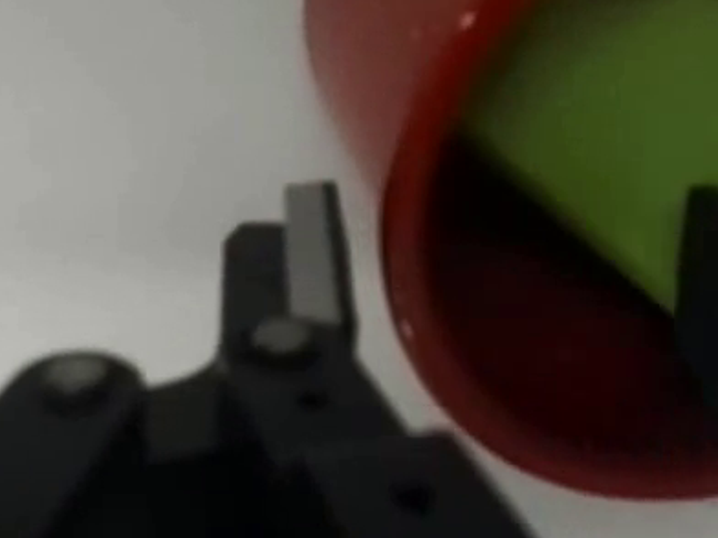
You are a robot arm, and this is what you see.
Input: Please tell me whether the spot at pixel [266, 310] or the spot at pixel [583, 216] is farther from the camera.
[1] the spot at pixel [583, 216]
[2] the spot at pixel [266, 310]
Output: [1]
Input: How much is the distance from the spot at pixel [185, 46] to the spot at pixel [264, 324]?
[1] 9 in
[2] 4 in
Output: [2]
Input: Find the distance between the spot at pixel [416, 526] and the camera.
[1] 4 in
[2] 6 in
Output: [1]
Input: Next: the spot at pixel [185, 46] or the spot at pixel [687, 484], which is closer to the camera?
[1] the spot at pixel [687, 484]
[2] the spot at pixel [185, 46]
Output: [1]
